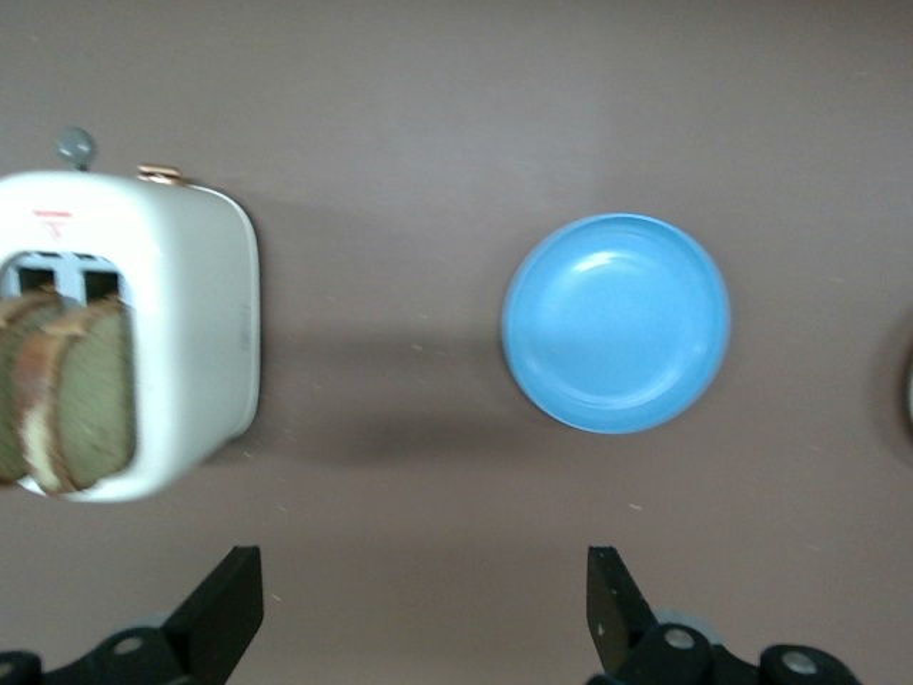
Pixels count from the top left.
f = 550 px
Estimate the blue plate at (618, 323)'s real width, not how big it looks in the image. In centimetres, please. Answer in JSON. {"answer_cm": 20.4}
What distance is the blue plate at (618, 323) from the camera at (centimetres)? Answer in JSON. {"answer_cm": 51.1}
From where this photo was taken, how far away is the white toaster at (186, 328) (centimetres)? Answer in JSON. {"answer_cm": 37.8}
